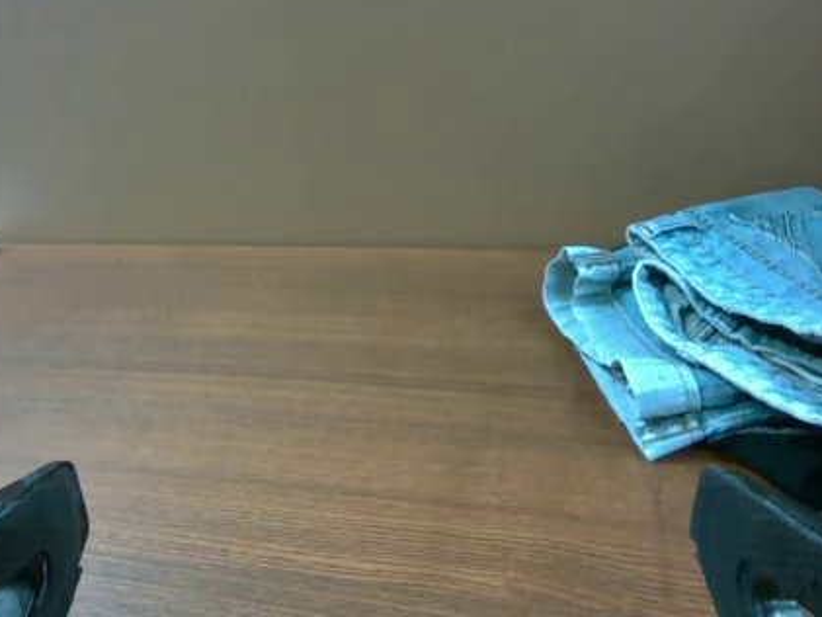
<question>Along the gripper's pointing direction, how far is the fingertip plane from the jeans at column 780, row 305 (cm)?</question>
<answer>24.5</answer>
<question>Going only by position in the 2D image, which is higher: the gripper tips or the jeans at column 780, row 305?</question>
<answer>the jeans at column 780, row 305</answer>
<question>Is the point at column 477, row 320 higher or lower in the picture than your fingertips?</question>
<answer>higher</answer>
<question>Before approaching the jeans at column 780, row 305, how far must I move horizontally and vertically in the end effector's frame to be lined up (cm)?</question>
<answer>21.3 to the right, then 9.9 down</answer>
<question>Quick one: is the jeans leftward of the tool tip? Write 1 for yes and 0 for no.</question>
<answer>0</answer>
